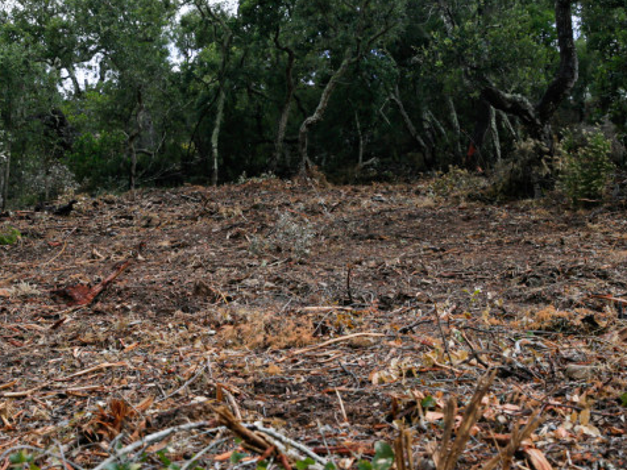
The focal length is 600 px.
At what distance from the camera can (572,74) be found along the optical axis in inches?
368

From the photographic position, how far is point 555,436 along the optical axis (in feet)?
6.05

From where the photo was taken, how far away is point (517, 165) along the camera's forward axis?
977cm

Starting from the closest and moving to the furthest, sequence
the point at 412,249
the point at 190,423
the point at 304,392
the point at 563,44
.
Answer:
the point at 190,423 < the point at 304,392 < the point at 412,249 < the point at 563,44

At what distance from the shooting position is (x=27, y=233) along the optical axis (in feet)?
28.8

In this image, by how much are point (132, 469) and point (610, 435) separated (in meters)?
1.40

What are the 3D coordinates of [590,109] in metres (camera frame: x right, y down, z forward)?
(7.15, -3.26, 17.26)

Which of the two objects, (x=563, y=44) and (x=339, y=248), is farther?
(x=563, y=44)

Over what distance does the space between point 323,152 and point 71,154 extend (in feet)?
25.6

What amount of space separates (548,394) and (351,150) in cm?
1779

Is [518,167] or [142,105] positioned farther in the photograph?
[142,105]

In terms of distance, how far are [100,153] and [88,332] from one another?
13.9 metres

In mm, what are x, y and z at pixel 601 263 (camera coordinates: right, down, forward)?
(2146, 230, 4954)

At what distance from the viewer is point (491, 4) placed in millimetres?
13186

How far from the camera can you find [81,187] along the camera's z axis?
15.7 m

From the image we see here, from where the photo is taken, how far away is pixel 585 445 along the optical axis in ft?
5.91

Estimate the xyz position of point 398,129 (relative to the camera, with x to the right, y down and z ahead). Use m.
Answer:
(2.72, -3.51, 20.97)

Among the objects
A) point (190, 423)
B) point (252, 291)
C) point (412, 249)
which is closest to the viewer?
point (190, 423)

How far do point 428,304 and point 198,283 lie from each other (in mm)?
1748

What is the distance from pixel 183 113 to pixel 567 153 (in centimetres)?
1155

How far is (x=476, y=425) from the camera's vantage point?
6.09 feet

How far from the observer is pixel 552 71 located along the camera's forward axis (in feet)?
51.1

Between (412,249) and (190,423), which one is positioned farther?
(412,249)
